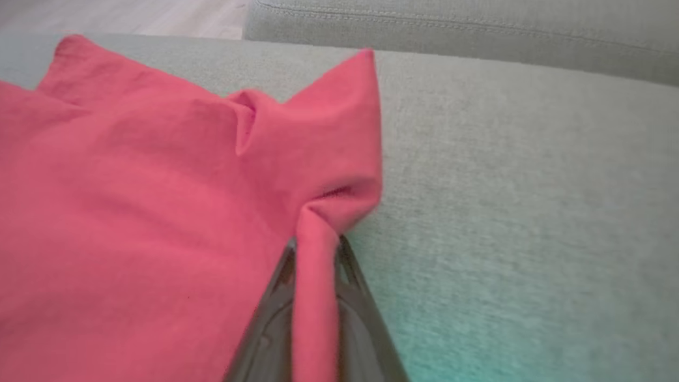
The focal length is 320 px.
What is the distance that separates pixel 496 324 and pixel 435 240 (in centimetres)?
3.4

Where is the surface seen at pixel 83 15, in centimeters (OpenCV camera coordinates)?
(-99.3, -68.4, 119.0)

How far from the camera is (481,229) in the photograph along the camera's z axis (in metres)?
0.124

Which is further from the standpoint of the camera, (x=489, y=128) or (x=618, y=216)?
(x=489, y=128)

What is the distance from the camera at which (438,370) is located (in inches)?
3.59

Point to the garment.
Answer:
(92, 205)

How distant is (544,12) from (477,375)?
37.2 cm

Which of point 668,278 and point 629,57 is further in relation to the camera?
point 629,57

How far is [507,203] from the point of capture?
133 mm

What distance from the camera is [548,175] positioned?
0.145 meters

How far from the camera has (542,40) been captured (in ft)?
1.102

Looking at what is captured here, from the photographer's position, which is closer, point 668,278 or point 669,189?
point 668,278

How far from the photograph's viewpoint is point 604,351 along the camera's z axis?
0.316 ft

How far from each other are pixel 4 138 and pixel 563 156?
0.791ft

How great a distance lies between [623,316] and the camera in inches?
4.08

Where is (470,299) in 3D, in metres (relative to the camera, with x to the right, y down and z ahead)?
(0.043, 0.036, 0.106)

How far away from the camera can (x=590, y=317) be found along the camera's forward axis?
10.3 cm

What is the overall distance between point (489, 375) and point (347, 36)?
1.183 ft
